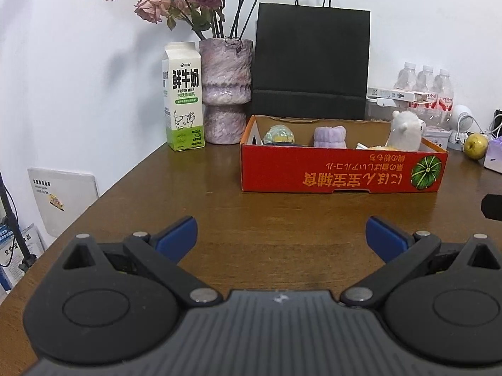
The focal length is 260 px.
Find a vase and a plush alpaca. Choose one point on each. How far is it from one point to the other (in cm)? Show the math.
Vase: at (227, 58), depth ≈ 52.0 cm
Plush alpaca: at (406, 133), depth ≈ 38.9 cm
Offset across the image ≈ 35.5 cm
Depth offset = 52.0 - 38.9 = 13.1 cm
Straight-line distance = sqrt(offset across the image^2 + depth offset^2) = sqrt(35.5^2 + 13.1^2) = 37.8 cm
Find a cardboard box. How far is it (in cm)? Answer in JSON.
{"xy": [270, 168], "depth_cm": 35.9}
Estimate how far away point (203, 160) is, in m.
0.485
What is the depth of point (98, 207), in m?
0.297
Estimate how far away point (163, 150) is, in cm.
53.5
